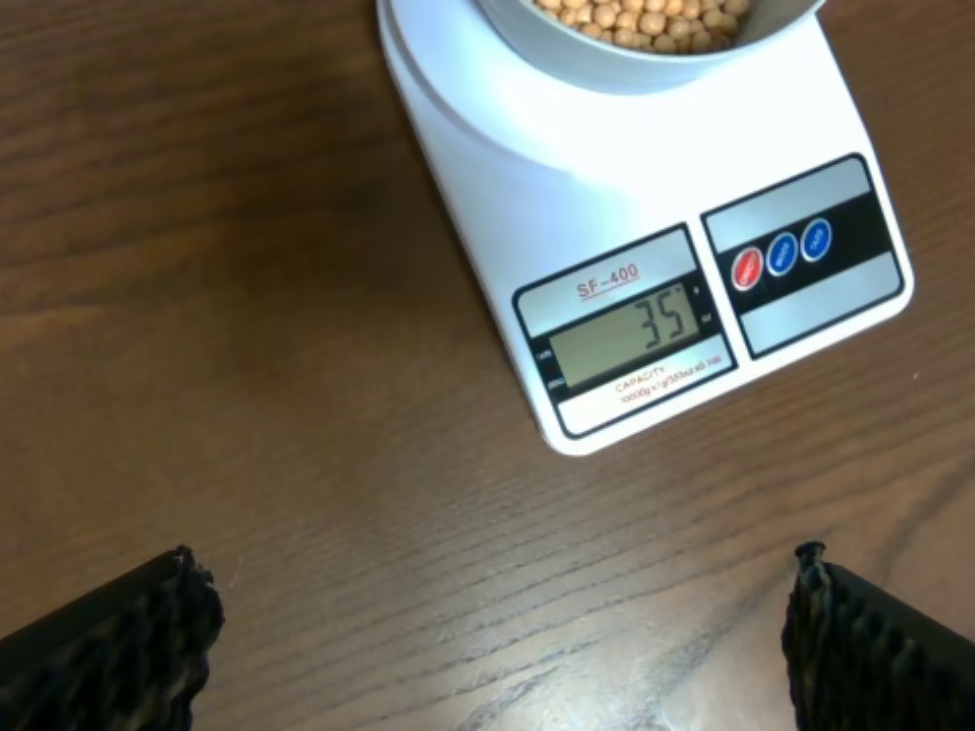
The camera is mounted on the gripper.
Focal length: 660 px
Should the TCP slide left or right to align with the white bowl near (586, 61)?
To line up with the white bowl near (586, 61), the gripper must shift right.

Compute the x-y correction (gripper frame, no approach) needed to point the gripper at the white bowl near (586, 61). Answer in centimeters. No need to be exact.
Aligning the claw with the white bowl near (586, 61) in the gripper's frame takes 2 centimeters to the right and 7 centimeters up.

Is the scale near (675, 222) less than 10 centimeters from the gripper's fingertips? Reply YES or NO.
NO.

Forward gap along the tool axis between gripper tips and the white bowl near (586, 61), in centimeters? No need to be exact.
The forward offset of the white bowl near (586, 61) from the gripper's fingertips along the approach axis is 12 centimeters.

